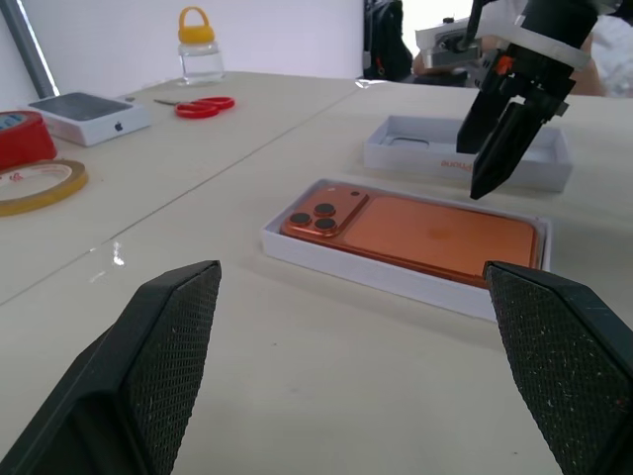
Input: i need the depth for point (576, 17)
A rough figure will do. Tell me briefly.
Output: Measured from the camera, point (576, 17) is 25 centimetres away.
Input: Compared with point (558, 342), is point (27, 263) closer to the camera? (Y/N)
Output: N.
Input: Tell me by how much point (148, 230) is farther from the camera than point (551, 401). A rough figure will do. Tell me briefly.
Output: Relative to point (551, 401), point (148, 230) is further back by 23 centimetres.
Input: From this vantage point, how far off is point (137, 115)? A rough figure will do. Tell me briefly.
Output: In this image, the depth of point (137, 115) is roughly 51 centimetres.
